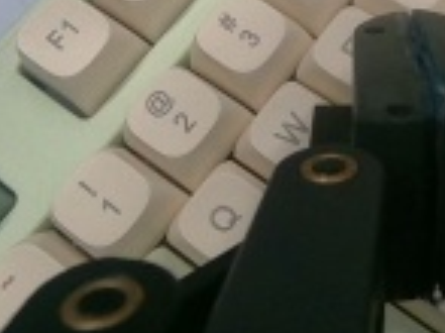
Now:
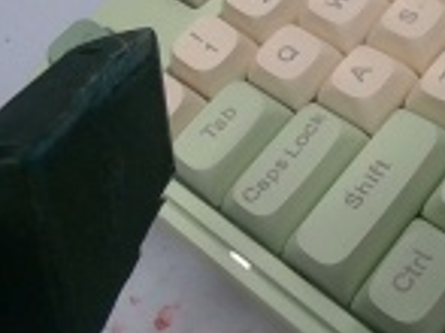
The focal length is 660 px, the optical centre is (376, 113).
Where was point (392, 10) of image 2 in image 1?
hidden
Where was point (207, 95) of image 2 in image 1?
hidden
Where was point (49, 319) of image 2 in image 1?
on the gripper
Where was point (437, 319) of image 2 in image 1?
out of view
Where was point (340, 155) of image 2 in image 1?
out of view
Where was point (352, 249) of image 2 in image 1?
out of view
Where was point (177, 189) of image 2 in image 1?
out of view
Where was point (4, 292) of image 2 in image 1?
on the gripper
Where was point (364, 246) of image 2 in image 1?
out of view
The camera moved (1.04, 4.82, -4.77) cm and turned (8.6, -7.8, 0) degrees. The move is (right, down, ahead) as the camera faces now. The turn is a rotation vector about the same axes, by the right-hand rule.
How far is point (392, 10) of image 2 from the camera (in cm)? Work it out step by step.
In image 1: hidden, so can't triangulate
Estimated depth: about 15.7 cm
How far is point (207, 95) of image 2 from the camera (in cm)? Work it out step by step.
In image 1: hidden, so can't triangulate
Estimated depth: about 15.9 cm
